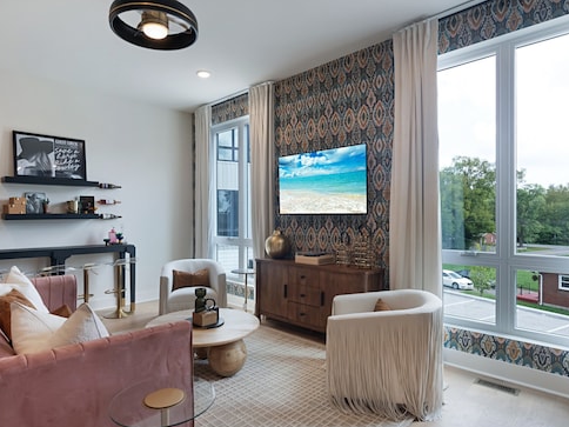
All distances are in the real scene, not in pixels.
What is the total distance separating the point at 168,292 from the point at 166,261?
6.12 ft

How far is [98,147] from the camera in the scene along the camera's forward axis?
482 centimetres

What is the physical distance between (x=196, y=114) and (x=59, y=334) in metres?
4.64

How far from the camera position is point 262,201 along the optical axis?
4501mm

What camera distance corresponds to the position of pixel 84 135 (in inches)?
184

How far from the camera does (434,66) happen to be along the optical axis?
3.07 meters

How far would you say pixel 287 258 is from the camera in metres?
4.16

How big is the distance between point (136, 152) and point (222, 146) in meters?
1.22

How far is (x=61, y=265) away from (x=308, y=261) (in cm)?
291

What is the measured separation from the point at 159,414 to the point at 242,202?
3.94 m

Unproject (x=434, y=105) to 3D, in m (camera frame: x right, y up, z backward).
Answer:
(1.22, 0.88, -3.07)

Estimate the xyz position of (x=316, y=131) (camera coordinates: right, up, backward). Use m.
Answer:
(0.35, 0.90, -4.11)

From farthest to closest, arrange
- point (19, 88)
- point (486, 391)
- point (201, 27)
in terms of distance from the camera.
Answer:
point (19, 88) > point (201, 27) > point (486, 391)

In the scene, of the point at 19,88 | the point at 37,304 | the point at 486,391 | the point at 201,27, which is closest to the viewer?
the point at 37,304

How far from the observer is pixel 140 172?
5.26 meters

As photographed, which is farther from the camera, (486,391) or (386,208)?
(386,208)

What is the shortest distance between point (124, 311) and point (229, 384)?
8.39 feet

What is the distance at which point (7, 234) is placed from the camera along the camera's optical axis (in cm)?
409

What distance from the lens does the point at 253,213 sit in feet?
15.2

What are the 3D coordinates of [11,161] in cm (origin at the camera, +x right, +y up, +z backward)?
(-313, 59, -414)

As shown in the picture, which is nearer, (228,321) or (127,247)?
(228,321)

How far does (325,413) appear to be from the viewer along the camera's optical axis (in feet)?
7.44

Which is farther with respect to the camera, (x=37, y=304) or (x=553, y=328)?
(x=553, y=328)
